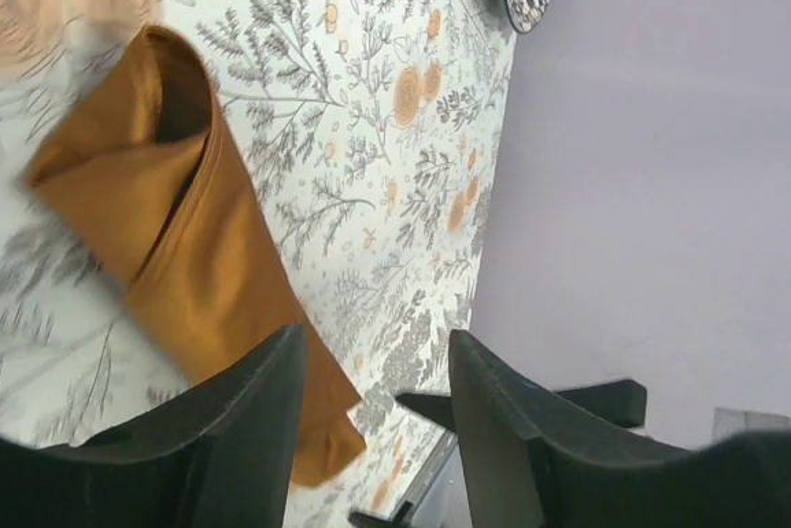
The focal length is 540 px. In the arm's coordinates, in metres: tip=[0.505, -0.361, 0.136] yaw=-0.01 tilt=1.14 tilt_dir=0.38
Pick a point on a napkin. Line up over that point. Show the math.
Napkin: pixel (141, 169)
Spot straight below the gripper: (170, 276)
Gap right in the picture ≈ -0.001 m
Gap up in the picture ≈ 0.038 m
Picture right, in the arm's axes = (cos(yaw), sin(yaw)) = (cos(-0.01), sin(-0.01)) = (1.000, -0.010)
Picture up, in the arm's axes = (-sin(yaw), cos(yaw)) = (0.010, 1.000)
Move = gap right × picture right + gap up × picture up = -0.001 × (1.000, -0.010) + 0.038 × (0.010, 1.000) = (-0.001, 0.038) m
New position = tip + move = (0.505, -0.361) + (-0.001, 0.038) = (0.504, -0.323) m
Distance to move = √((-0.001)² + 0.038²) = 0.038 m
Lined up already (within 0.02 m)? 0.038 ≥ 0.02, so no
